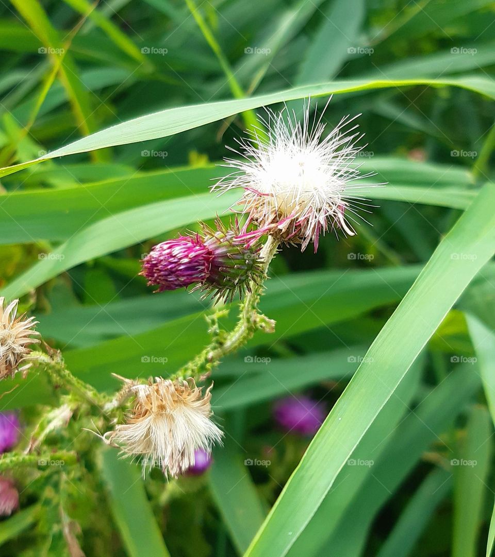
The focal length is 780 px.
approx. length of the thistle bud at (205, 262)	2.1 centimetres
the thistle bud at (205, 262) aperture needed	1.3 centimetres
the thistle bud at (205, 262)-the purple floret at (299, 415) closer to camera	The thistle bud
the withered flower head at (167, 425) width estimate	1.9 centimetres
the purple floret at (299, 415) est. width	1.4 centimetres
